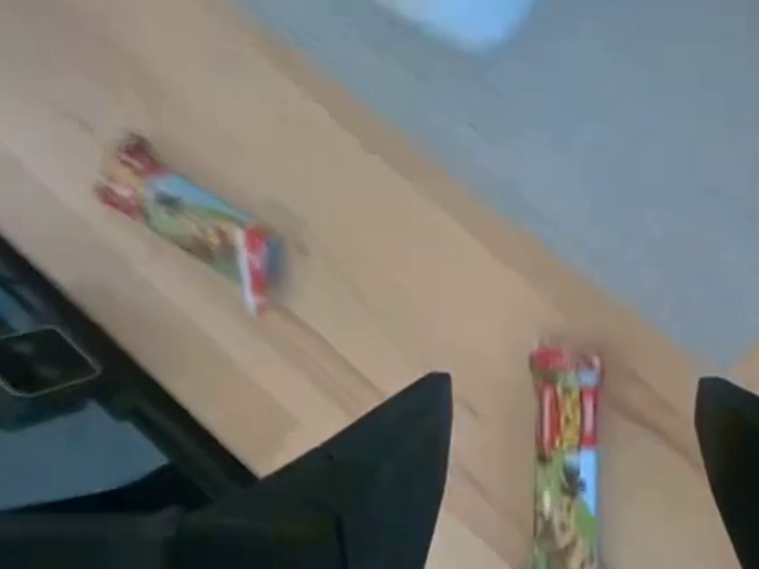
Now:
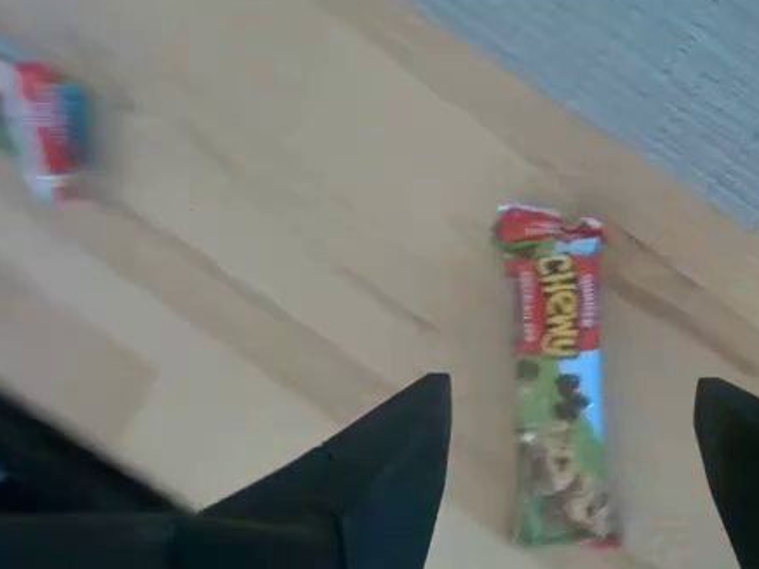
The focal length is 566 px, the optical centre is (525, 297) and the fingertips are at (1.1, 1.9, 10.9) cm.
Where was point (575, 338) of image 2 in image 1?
[579, 440]
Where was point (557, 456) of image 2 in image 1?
[561, 522]
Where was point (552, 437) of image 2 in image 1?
[558, 508]
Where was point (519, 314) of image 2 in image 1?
[542, 418]
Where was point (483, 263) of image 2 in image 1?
[521, 379]
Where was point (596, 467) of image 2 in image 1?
[589, 536]
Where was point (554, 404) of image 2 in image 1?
[560, 484]
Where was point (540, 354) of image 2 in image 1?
[554, 448]
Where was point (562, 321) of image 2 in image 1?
[571, 427]
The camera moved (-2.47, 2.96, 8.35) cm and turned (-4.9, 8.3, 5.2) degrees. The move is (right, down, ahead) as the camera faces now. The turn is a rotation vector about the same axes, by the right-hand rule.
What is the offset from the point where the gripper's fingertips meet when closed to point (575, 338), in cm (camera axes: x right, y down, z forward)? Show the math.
In image 1: (579, 440)
Lens distortion: small
Without the rotation = (579, 440) rotated by (4.9, -8.3, -5.2) degrees = (507, 387)
Parallax in x = 507 − 575 = -68 px
Pixels from centre = 507 − 525 = -18 px
Depth = (focal length × move right − pixels from centre × move ahead) ÷ parallax = (566 × (-2.47) − (-18) × 8.35) ÷ (-68) = (-1398.02 − (-150.3)) ÷ (-68) = -1247.72 ÷ (-68) = 18.3 cm
Right of the camera = (x − centre x) × depth ÷ focal length = (575 − 525) × 18.3 ÷ 566 = 1.6 cm
Down from the camera = (y − centre y) × depth ÷ focal length = (338 − 297) × 18.3 ÷ 566 = 1.3 cm
Offset = (right, down, depth) − fingertips = (1.6, 1.3, 18.3) − (1.1, 1.9, 10.9) = (0.5, -0.6, 7.4) cm
Between the fingers? no
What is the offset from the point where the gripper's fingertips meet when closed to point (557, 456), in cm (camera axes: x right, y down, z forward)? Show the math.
In image 1: (561, 522)
Lens distortion: small
Without the rotation = (561, 522) rotated by (4.9, -8.3, -5.2) degrees = (497, 467)
Parallax in x = 497 − 557 = -60 px
Pixels from centre = 497 − 525 = -28 px
Depth = (focal length × move right − pixels from centre × move ahead) ÷ parallax = (566 × (-2.47) − (-28) × 8.35) ÷ (-60) = (-1398.02 − (-233.8)) ÷ (-60) = -1164.22 ÷ (-60) = 19.4 cm
Right of the camera = (x − centre x) × depth ÷ focal length = (557 − 525) × 19.4 ÷ 566 = 1.1 cm
Down from the camera = (y − centre y) × depth ÷ focal length = (456 − 297) × 19.4 ÷ 566 = 5.4 cm
Offset = (right, down, depth) − fingertips = (1.1, 5.4, 19.4) − (1.1, 1.9, 10.9) = (0.0, 3.5, 8.5) cm
Between the fingers? no
